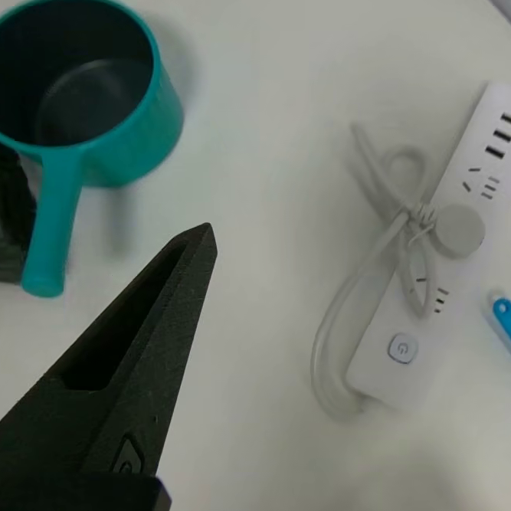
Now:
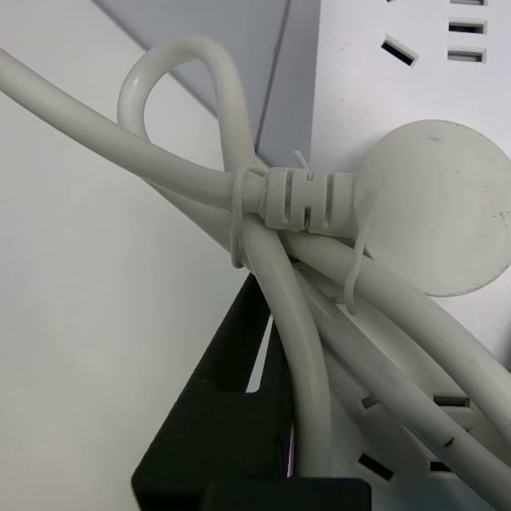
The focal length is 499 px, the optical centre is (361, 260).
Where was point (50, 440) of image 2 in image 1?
[277, 215]
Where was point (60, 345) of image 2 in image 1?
[287, 138]
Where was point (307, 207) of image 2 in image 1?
moved
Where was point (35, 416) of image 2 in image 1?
[267, 194]
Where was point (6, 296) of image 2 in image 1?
[246, 92]
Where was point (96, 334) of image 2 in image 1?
[315, 133]
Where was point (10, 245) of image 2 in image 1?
[249, 47]
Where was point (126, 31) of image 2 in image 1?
out of view
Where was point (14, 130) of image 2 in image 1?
out of view
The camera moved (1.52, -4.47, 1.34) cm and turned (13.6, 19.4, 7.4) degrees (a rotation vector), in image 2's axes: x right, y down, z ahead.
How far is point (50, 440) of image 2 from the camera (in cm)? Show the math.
Match in image 1: (277, 215)
Lens distortion: small
Corrected for the turn = (277, 215) rotated by (-13.6, -19.4, -7.4) degrees = (85, 362)
Shift in y = 362 - 440 = -78 px
Pixels from centre = 362 - 260 = 102 px
Depth = (focal length * move down - pixels from centre * move ahead) / shift = (499 * (-4.47) - 102 * 1.34) / (-78) = (-2230.53 - 136.68) / (-78) = -2367.21 / (-78) = 30.3 cm
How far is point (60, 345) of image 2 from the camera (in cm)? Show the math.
Match in image 1: (287, 138)
Lens distortion: small
Corrected for the turn = (287, 138) rotated by (-13.6, -19.4, -7.4) degrees = (93, 276)
Shift in y = 276 - 345 = -69 px
Pixels from centre = 276 - 260 = 16 px
Depth = (focal length * move down - pixels from centre * move ahead) / shift = (499 * (-4.47) - 16 * 1.34) / (-69) = (-2230.53 - 21.44) / (-69) = -2251.97 / (-69) = 32.6 cm
